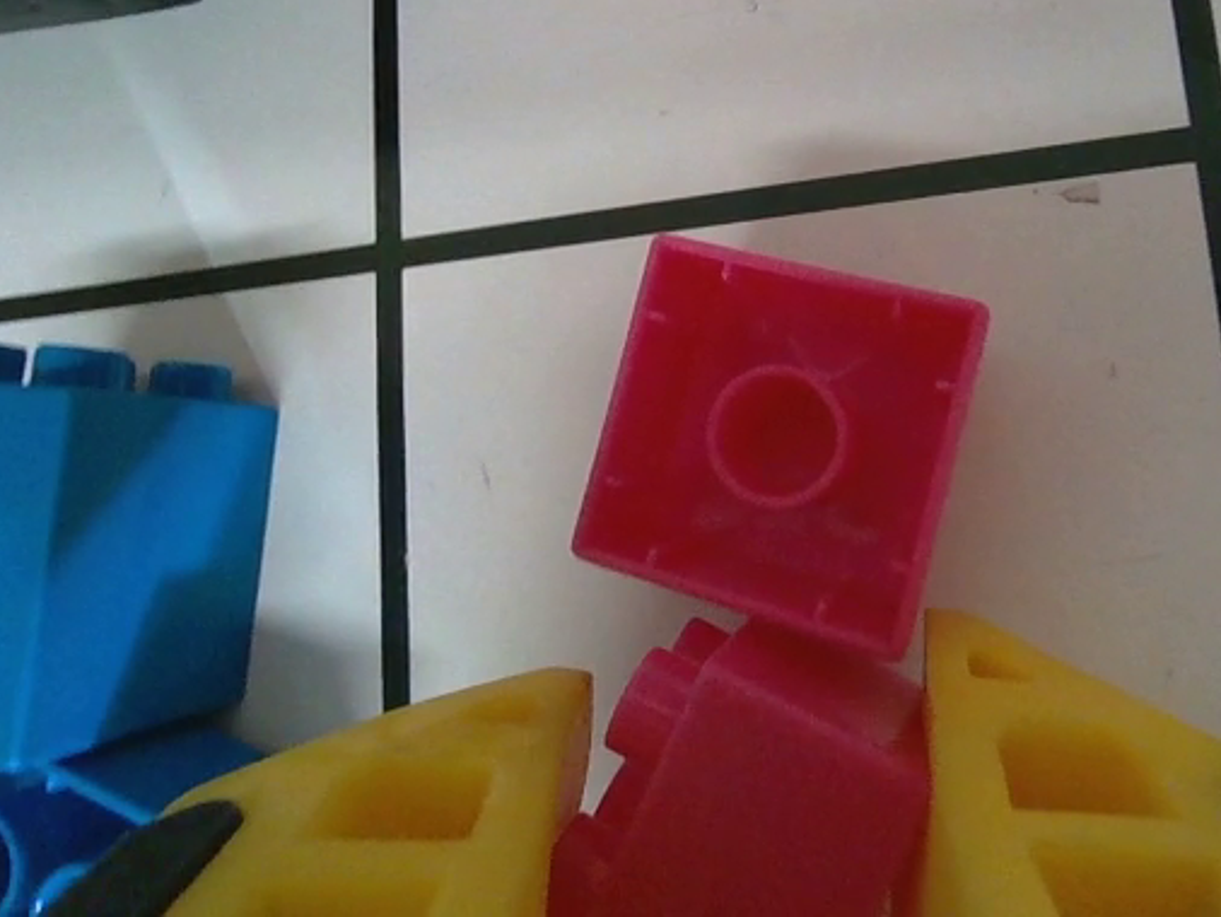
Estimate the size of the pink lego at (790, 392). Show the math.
Real size ≈ 3.1 cm
Opposite edges: (737, 609), (821, 272)
Size in the image = sqrt((821 - 737)^2 + (609 - 272)^2) = 347 px
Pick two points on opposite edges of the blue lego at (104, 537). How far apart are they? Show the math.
Real size ≈ 4.3 cm
Opposite edges: (104, 351), (104, 744)
Size in the image = 744 - 351 = 393 px
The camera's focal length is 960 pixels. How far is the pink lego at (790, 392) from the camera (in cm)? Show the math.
Depth = focal length * real size / size in the image = 960 * 3.1 / 347 = 8.6 cm
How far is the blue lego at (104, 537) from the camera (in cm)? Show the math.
Depth = focal length * real size / size in the image = 960 * 4.3 / 393 = 10.5 cm
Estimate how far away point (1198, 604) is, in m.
0.10
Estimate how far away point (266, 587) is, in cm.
12.5
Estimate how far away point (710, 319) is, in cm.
9.0
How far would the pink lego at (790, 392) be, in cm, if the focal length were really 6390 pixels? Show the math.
Depth = focal length * real size / size in the image = 6390 * 3.1 / 347 = 57.1 cm
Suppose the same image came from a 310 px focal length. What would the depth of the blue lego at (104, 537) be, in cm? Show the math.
Depth = focal length * real size / size in the image = 310 * 4.3 / 393 = 3.4 cm
